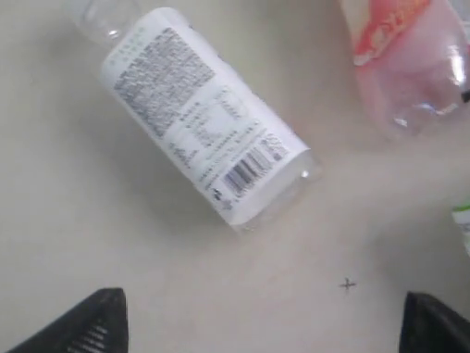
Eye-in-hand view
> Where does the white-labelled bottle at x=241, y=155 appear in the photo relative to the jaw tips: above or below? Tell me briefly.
The white-labelled bottle at x=241, y=155 appears above the jaw tips in the photo.
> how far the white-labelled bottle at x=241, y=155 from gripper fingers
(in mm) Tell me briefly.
The Euclidean distance from the gripper fingertips to the white-labelled bottle at x=241, y=155 is 128 mm.
